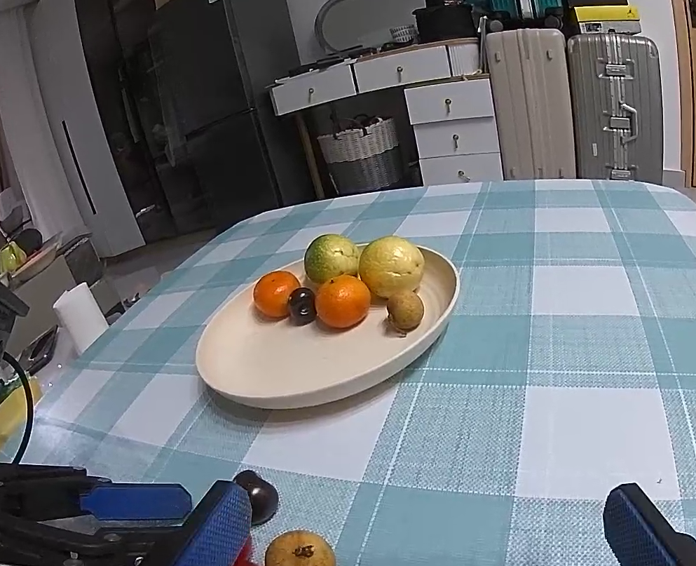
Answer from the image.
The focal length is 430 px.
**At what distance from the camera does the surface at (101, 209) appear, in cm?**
That's 301.6 centimetres.

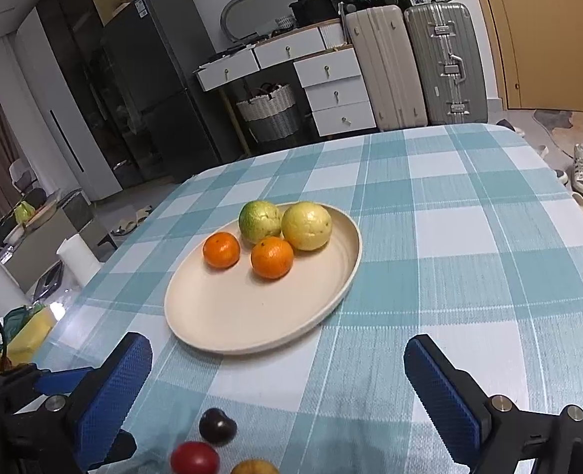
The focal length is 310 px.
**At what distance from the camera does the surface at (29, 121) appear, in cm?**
That's 229.0 centimetres.

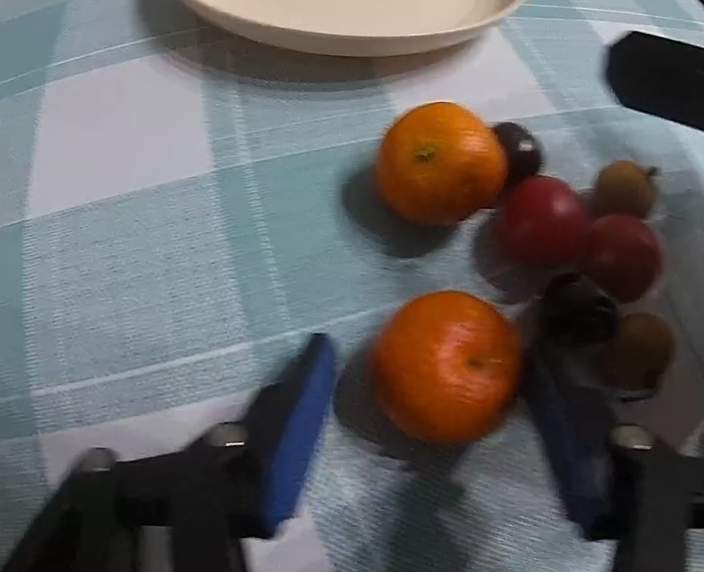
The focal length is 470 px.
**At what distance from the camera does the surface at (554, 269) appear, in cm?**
That's 17.2 centimetres.

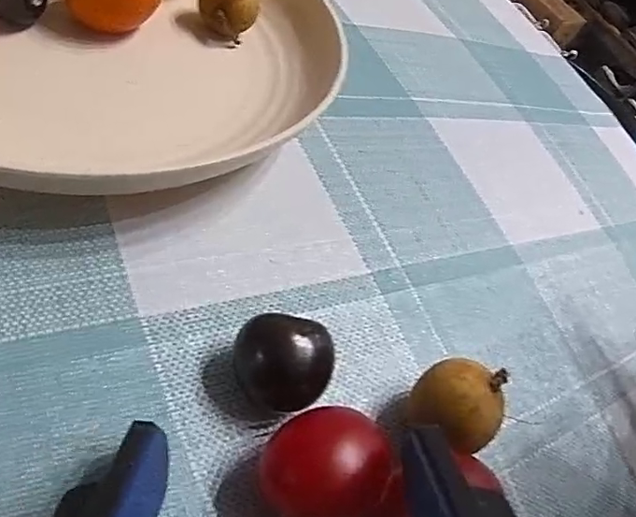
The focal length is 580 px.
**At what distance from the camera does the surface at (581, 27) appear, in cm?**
That's 168.9 centimetres.

